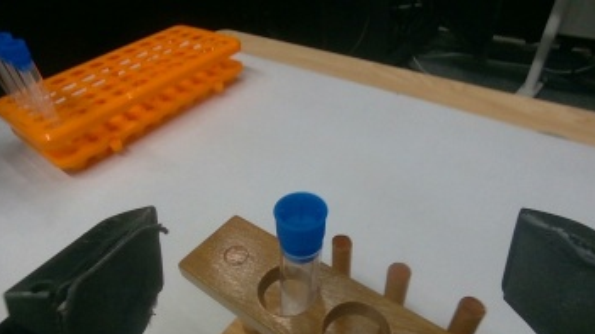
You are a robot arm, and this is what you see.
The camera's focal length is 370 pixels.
**Width of the cap located at (300, 207) please. Report lengths in millimeters. Just the number.**
14

**How far off is the cap located at (300, 207) from whoever took this picture (millimeters)? Just the number.**
114

**Looking at this photo, what's the depth of the orange rack (millimeters)? Just the number.**
355

**Could you work out the distance between the cap located at (300, 207) and the orange rack located at (116, 95) (millimeters)? Just the number.**
316

**what length is the cap located at (300, 207)
Report lengths in millimeters. Just the number.**
20

